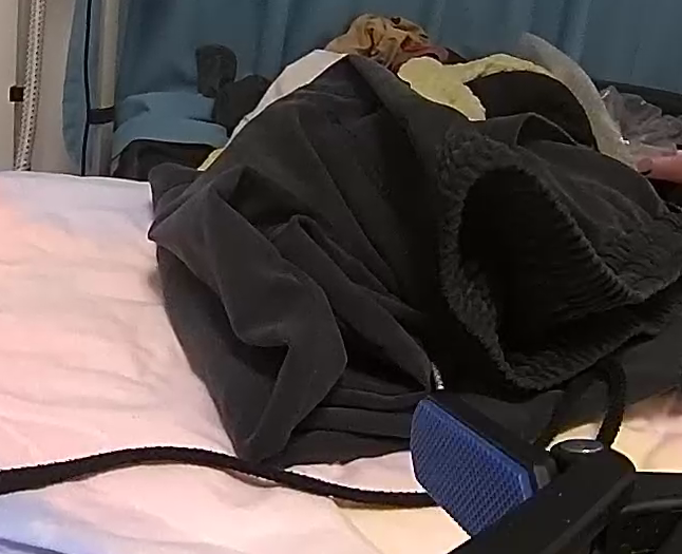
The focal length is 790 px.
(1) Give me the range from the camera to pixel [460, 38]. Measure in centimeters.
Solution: 162.1 centimeters.
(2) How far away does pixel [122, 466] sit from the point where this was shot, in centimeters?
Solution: 32.6 centimeters.
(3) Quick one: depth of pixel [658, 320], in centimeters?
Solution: 46.9 centimeters.
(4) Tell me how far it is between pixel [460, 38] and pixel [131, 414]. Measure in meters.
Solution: 1.430 meters.
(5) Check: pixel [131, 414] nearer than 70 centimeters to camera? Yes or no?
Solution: Yes.
